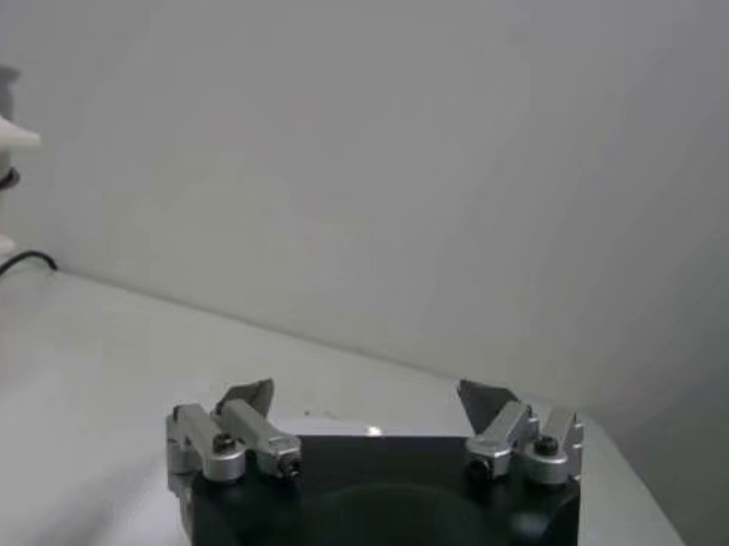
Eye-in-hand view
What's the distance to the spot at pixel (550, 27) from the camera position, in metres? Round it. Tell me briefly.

Looking through the camera, the spot at pixel (550, 27) is about 0.46 metres away.

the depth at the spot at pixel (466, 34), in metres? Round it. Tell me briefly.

In camera coordinates, the spot at pixel (466, 34) has a depth of 0.47 metres.

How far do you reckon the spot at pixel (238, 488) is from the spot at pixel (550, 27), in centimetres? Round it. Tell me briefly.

From the spot at pixel (238, 488) to the spot at pixel (550, 27) it is 48 centimetres.

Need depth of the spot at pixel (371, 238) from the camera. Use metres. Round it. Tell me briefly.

The depth of the spot at pixel (371, 238) is 0.53 metres.

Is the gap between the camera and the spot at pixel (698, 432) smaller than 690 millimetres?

Yes.

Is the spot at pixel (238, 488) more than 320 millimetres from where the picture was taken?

No.

